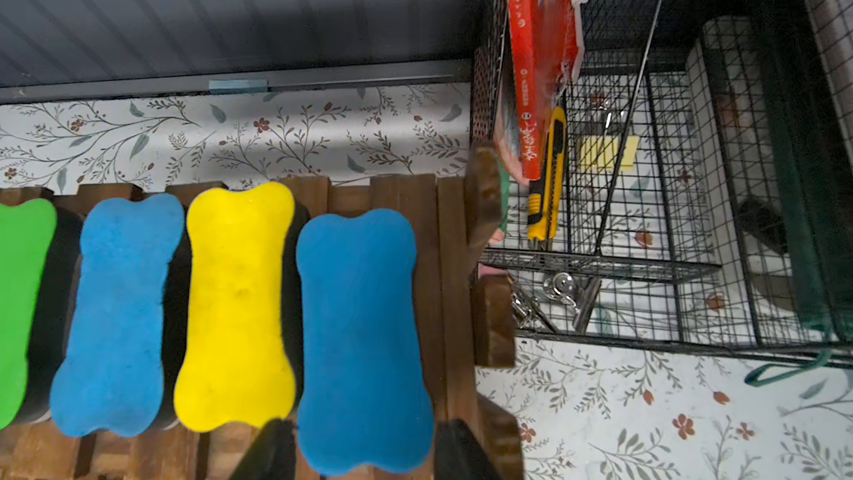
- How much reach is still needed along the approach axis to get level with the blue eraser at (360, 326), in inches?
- Approximately 1.4in
